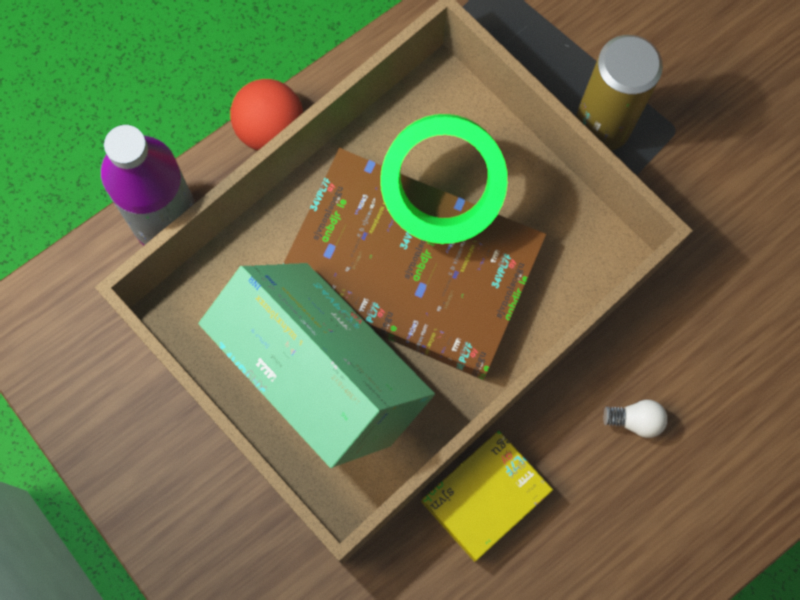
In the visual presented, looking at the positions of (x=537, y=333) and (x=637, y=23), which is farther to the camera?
(x=637, y=23)

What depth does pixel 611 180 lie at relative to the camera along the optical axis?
1031 mm

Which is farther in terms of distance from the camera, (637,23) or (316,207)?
(637,23)

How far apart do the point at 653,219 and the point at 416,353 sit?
0.235 metres

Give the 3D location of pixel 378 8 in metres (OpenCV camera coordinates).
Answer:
(-0.034, -0.467, 1.898)

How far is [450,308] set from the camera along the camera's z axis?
1.018m

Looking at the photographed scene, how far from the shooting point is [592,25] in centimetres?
112.8

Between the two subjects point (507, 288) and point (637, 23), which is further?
point (637, 23)

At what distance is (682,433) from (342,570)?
1.036 ft

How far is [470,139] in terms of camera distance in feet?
3.180

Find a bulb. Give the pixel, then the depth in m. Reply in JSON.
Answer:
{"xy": [638, 418], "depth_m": 1.002}

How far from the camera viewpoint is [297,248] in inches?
40.54

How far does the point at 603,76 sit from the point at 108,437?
1.697 ft

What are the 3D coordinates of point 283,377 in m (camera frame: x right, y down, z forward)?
(-0.089, 0.059, 0.906)

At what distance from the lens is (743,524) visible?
1009mm

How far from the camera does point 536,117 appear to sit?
106.3 centimetres

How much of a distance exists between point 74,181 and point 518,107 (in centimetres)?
95.2

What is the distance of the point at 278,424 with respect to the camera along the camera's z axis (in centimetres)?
102.1
